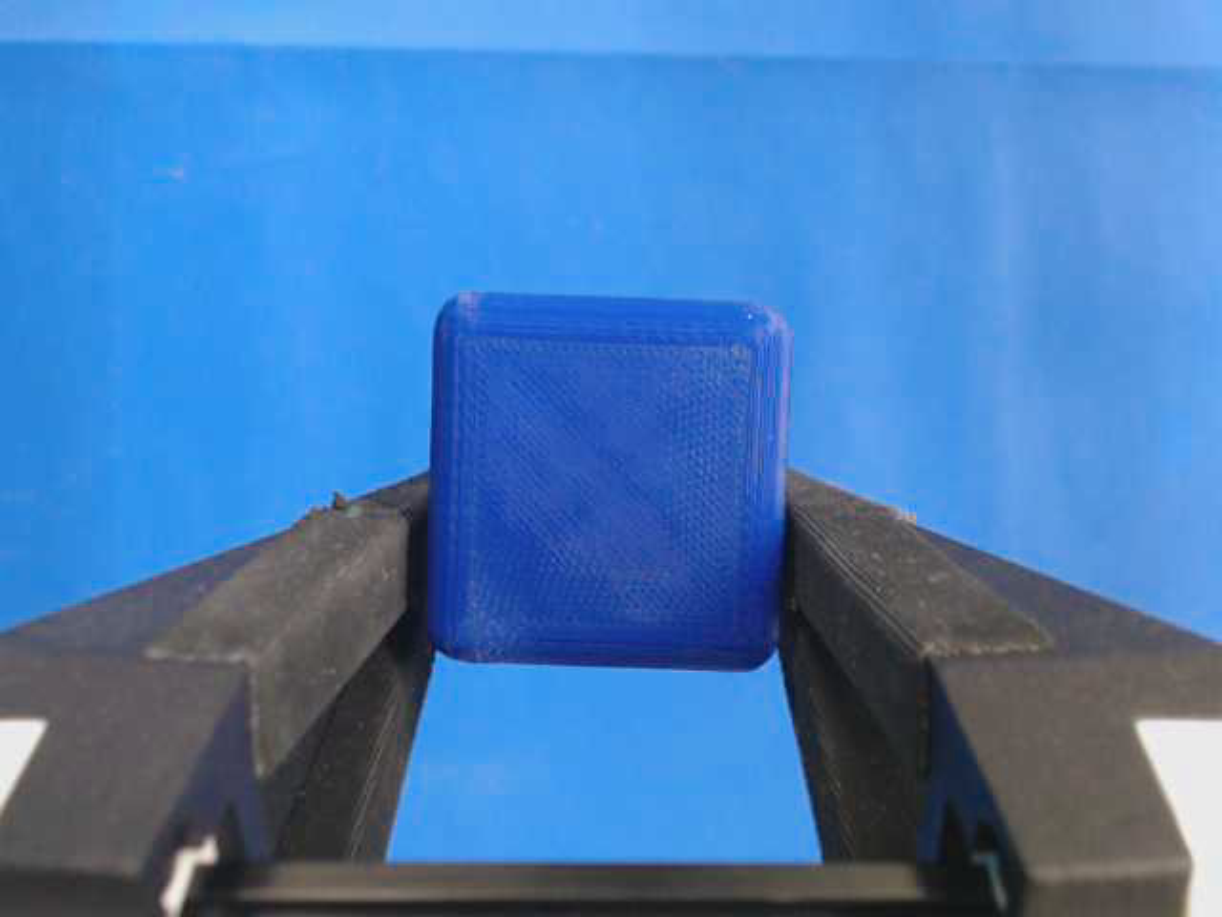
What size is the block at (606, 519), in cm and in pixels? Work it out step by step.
True span ≈ 4.0 cm
Edges: (601, 663), (614, 298)
Apparent span = √((614 - 601)² + (663 - 298)²) = 365 px
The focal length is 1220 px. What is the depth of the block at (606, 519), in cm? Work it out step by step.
Distance = focal length · true span / apparent span = 1220 · 4.0 / 365 = 13.4 cm
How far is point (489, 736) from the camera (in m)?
0.384
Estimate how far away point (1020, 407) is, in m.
0.391
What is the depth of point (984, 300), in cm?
39.2
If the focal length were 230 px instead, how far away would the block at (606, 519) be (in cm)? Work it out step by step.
Distance = focal length · true span / apparent span = 230 · 4.0 / 365 = 2.5 cm
